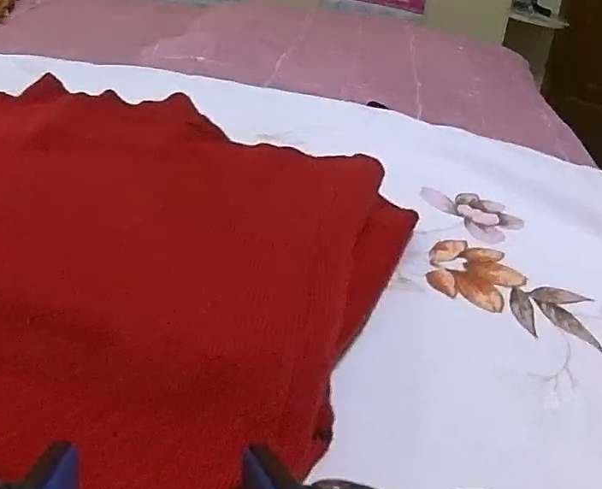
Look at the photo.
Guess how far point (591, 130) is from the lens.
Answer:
Somewhere near 312.5 cm.
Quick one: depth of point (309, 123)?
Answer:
It's roughly 44.8 cm from the lens.
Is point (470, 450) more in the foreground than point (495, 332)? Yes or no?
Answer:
Yes
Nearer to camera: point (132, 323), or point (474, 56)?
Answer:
It looks like point (132, 323) is nearer.
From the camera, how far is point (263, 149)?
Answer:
36.2 cm or so.
